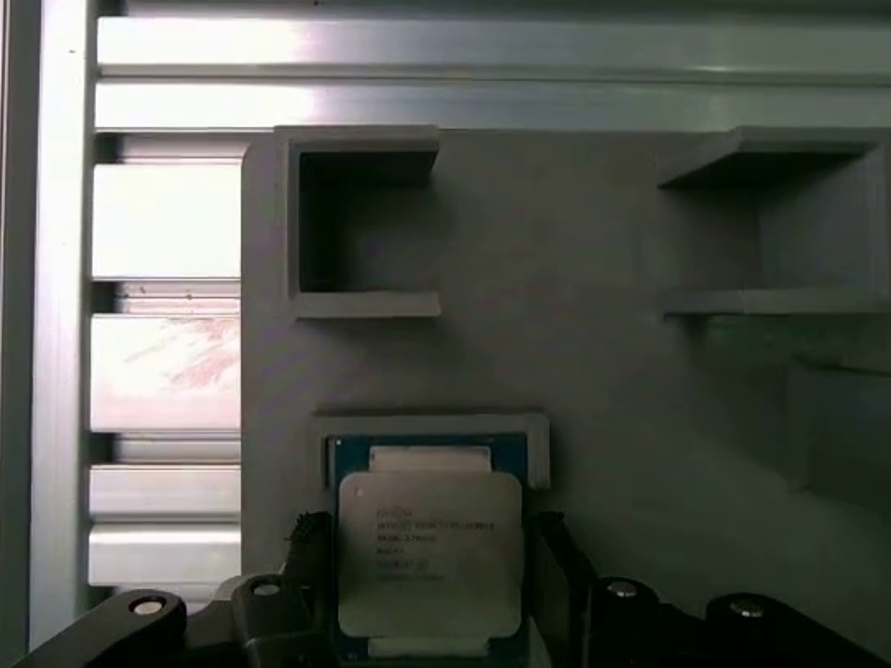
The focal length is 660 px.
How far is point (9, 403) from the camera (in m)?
0.171
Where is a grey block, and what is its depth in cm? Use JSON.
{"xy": [819, 185], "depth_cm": 14.6}
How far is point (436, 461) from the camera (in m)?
0.153
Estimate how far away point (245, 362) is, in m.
0.167
